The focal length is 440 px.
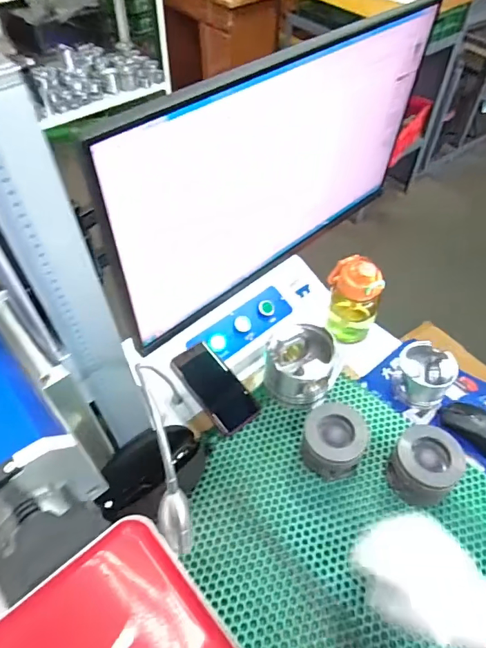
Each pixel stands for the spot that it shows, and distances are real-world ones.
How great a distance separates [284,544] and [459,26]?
2117 millimetres

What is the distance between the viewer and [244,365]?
79.6 centimetres

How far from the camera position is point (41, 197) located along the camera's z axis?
343 millimetres

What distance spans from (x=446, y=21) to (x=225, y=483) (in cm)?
205.1

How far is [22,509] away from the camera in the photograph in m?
0.264

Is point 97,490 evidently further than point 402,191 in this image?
No

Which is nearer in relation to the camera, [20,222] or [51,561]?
[51,561]

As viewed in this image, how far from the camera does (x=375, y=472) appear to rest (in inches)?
26.26

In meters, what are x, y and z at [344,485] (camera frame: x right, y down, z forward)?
(0.150, 0.239, 0.656)

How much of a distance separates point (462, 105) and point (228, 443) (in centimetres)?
238.0

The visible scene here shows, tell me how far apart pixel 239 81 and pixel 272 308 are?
482mm

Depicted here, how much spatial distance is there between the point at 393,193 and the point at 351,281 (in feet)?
6.502

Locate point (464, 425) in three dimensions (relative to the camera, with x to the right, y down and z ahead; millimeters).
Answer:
(366, 168, 730)

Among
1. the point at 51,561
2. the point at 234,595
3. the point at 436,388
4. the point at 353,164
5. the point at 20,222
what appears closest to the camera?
the point at 51,561

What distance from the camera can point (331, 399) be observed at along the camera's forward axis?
748 mm

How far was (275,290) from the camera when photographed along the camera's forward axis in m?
0.870

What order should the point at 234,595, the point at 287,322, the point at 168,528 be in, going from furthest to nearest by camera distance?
1. the point at 287,322
2. the point at 234,595
3. the point at 168,528

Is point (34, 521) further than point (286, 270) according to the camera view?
No

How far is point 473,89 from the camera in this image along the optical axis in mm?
2282

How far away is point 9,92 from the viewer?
0.287m

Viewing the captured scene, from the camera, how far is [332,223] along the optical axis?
68.7cm

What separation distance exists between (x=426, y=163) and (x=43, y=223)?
2519 mm

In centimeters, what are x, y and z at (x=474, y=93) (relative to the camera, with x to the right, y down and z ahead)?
(121.6, -120.8, 231.8)
